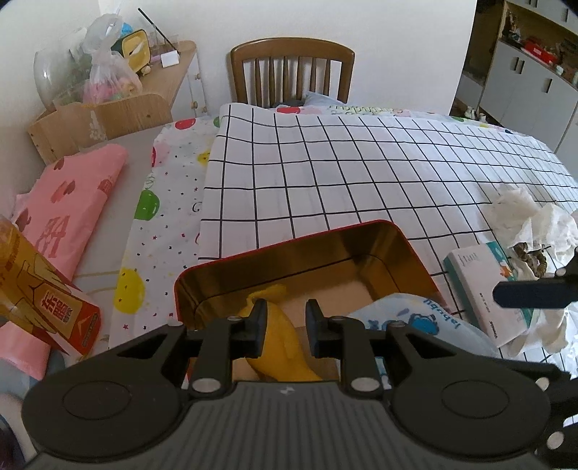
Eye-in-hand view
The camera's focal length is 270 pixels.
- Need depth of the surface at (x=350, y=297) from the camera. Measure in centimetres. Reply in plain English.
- Depth: 24.1cm.
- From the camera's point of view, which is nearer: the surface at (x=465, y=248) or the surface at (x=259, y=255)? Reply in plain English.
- Pretty sure it's the surface at (x=259, y=255).
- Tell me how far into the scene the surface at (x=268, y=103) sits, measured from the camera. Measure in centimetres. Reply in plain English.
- The surface at (x=268, y=103) sits about 99.8cm away.
